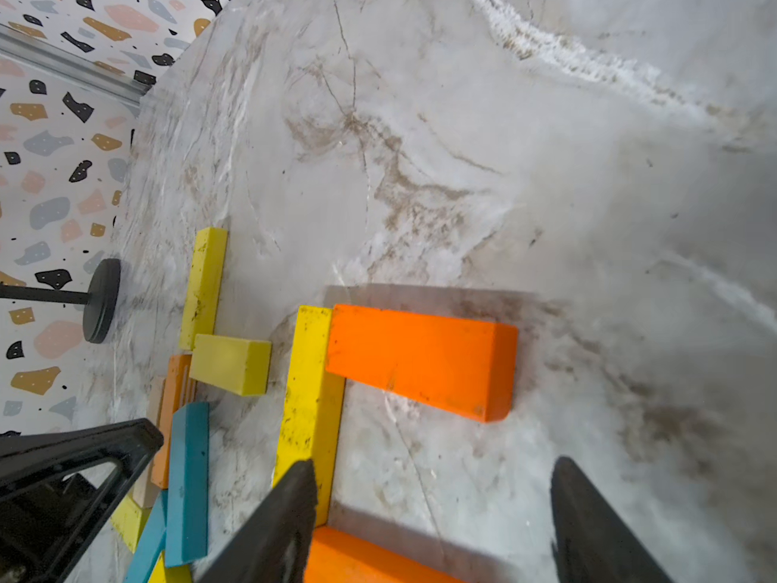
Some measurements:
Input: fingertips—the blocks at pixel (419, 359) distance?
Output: 5.2 cm
